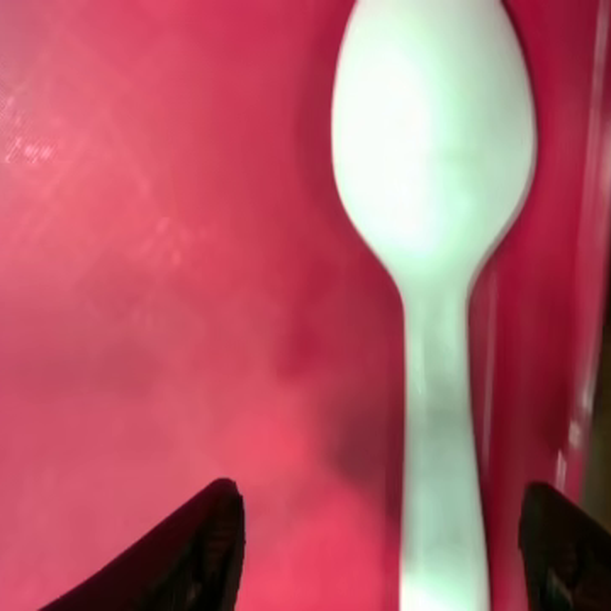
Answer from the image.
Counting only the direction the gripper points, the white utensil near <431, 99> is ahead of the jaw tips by 2 cm.
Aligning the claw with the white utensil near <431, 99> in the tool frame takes 1 cm to the right and 6 cm up.
